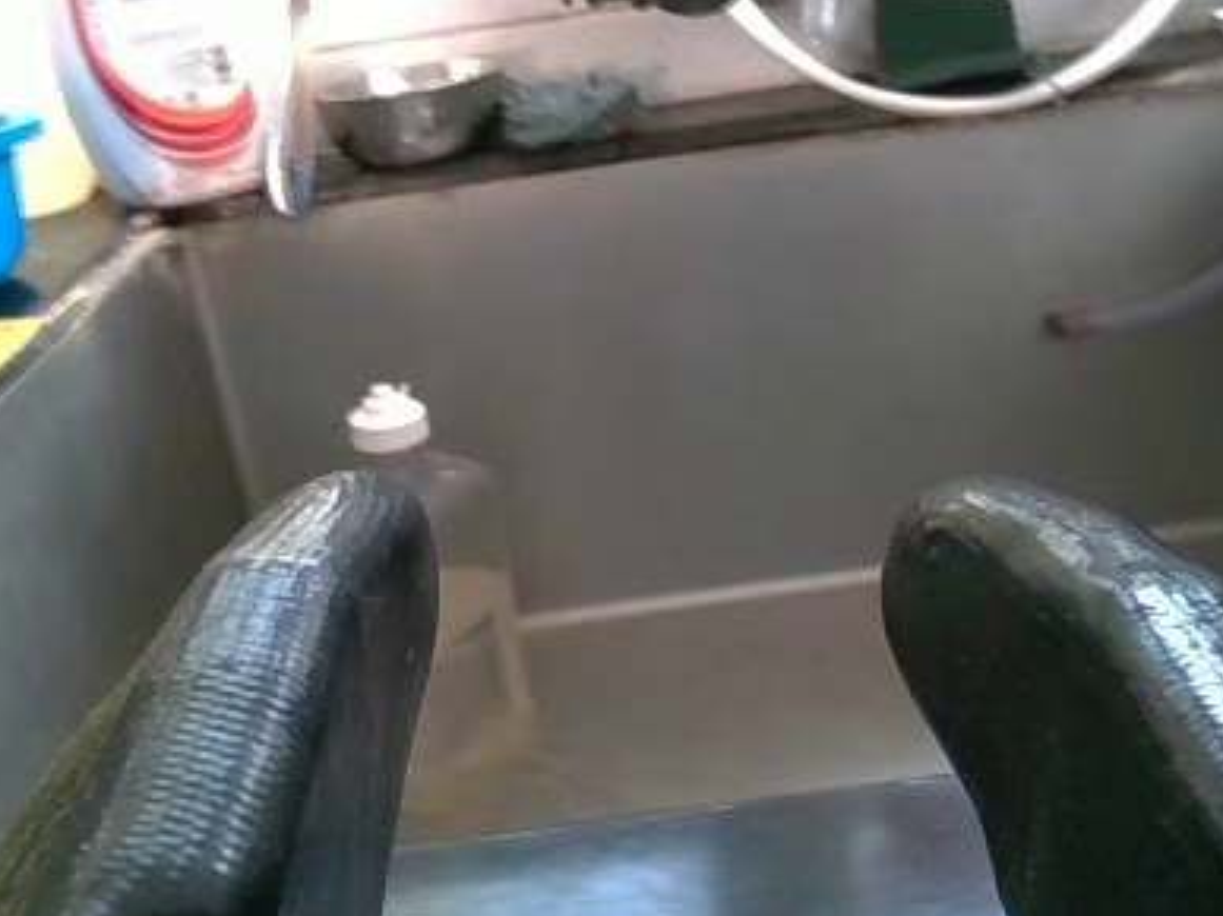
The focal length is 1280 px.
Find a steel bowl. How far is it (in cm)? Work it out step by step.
Pixel: (396, 115)
Endpoints: (322, 123), (498, 107)
Size in the image = √((498 - 322)² + (123 - 107)²) = 177 px
Actual size ≈ 7.3 cm
Distance from the camera = focal length · actual size / size in the image = 1280 · 7.3 / 177 = 52.8 cm
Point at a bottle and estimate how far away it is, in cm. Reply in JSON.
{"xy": [472, 731], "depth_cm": 51.7}
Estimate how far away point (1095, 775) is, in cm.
7.1
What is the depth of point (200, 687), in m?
0.07
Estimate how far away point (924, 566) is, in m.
0.10
